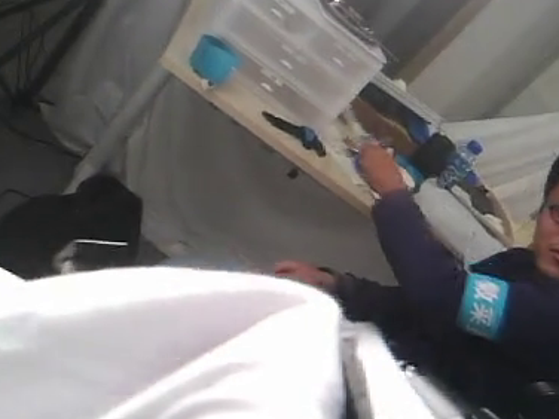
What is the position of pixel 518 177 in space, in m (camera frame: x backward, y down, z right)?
(-2.492, -0.110, 0.826)

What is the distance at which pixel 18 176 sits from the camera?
2174mm

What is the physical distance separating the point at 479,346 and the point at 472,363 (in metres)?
0.030

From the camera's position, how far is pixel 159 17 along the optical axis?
2.143 metres

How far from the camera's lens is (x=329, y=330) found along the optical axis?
11.1 centimetres

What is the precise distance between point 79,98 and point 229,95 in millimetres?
948

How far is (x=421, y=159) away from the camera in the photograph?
75.22 inches

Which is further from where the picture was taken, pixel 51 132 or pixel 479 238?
pixel 51 132

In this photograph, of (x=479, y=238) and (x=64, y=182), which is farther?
(x=64, y=182)

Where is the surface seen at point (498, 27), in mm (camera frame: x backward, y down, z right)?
(-3551, -902, 1085)

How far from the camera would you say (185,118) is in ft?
7.417

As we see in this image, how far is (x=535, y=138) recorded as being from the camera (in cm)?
247.6

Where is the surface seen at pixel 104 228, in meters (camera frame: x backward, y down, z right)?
(-1.713, 0.042, -0.400)

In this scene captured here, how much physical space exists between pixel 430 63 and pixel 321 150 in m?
2.092

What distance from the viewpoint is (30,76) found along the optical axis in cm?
243.8

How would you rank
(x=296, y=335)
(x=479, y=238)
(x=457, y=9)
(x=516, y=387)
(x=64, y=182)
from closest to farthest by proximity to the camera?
(x=296, y=335), (x=516, y=387), (x=479, y=238), (x=64, y=182), (x=457, y=9)

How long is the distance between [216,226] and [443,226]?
0.823 meters

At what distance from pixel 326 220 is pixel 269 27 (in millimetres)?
759

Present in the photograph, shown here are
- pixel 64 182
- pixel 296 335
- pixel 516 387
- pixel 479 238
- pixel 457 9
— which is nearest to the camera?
pixel 296 335

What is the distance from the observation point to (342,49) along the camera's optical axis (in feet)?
5.333

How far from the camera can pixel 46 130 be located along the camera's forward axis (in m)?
2.419

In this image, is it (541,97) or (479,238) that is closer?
(479,238)

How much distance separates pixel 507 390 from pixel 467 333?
0.352 ft
